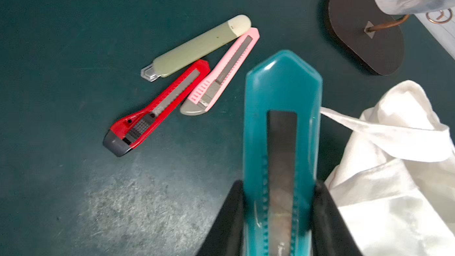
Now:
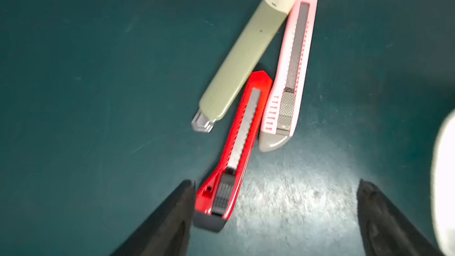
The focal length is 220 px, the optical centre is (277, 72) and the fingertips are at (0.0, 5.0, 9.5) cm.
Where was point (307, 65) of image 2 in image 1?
[235, 72]
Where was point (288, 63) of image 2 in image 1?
[224, 65]
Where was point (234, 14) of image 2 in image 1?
[204, 19]
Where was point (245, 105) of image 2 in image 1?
[185, 77]
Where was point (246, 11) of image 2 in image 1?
[213, 22]
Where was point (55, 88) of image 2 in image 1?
out of view
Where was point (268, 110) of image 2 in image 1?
[198, 87]
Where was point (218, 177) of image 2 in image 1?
[140, 115]
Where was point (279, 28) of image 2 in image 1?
[228, 42]
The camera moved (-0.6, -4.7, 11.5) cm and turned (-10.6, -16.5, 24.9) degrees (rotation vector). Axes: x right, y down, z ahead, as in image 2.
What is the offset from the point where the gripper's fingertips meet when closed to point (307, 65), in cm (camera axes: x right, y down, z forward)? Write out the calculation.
Same point in image 1: (235, 72)
Lens distortion: small
Without the rotation = (235, 72) rotated by (10.6, 16.5, -24.9) degrees = (292, 36)
Disparity in y = 36 - 65 = -29 px
Pixels from centre = 36 - 72 = -36 px
Depth = (focal length * move down - pixels from centre * move ahead) / disparity = (220 * (-4.7) - (-36) * 11.5) / (-29) = (-1034 - (-414)) / (-29) = -620 / (-29) = 21.4 cm
Right of the camera = (x - centre x) * depth / focal length = (307 - 277) * 21.4 / 220 = 2.9 cm
Down from the camera = (y - centre y) * depth / focal length = (65 - 72) * 21.4 / 220 = -0.7 cm
From the fingertips = (right, down, depth) - fingertips = (2.9, -0.7, 21.4) - (0.0, 5.0, 9.5) = (2.9, -5.7, 11.9) cm
Between the fingers? no
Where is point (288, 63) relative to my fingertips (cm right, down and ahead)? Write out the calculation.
Same point in image 1: (224, 65)
Lens distortion: small
Without the rotation = (224, 65) rotated by (10.6, 16.5, -24.9) degrees = (279, 35)
Disparity in y = 35 - 63 = -28 px
Pixels from centre = 35 - 72 = -37 px
Depth = (focal length * move down - pixels from centre * move ahead) / disparity = (220 * (-4.7) - (-37) * 11.5) / (-28) = (-1034 - (-425.5)) / (-28) = -608.5 / (-28) = 21.7 cm
Right of the camera = (x - centre x) * depth / focal length = (288 - 277) * 21.7 / 220 = 1.1 cm
Down from the camera = (y - centre y) * depth / focal length = (63 - 72) * 21.7 / 220 = -0.9 cm
From the fingertips = (right, down, depth) - fingertips = (1.1, -0.9, 21.7) - (0.0, 5.0, 9.5) = (1.1, -5.9, 12.2) cm
Between the fingers? no
